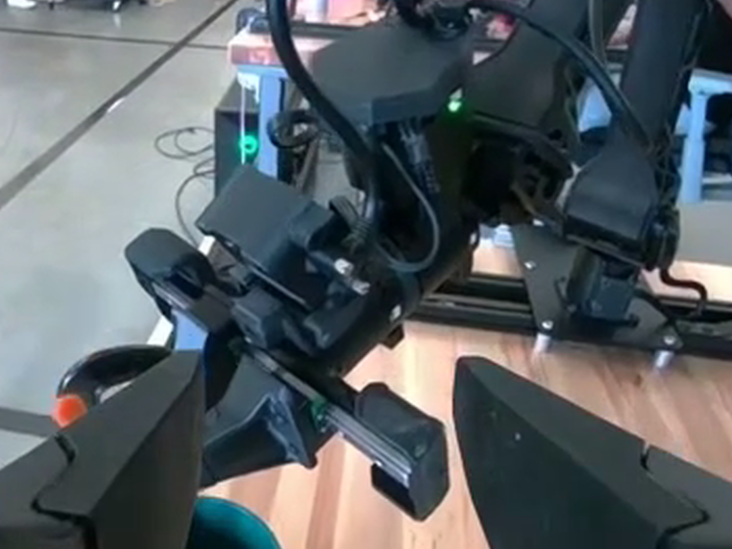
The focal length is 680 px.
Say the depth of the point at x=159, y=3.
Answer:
Roughly 217.5 inches
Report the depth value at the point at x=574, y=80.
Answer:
Roughly 14.6 inches
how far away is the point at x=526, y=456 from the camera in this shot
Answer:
Roughly 3.3 inches
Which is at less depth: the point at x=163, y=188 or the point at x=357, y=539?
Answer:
The point at x=357, y=539
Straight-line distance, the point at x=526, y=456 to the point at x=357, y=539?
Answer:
Roughly 15.4 inches
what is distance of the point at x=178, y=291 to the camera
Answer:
Roughly 12.1 inches
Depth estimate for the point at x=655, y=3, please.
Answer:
Roughly 19.3 inches
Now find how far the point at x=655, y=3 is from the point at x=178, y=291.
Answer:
Roughly 15.3 inches
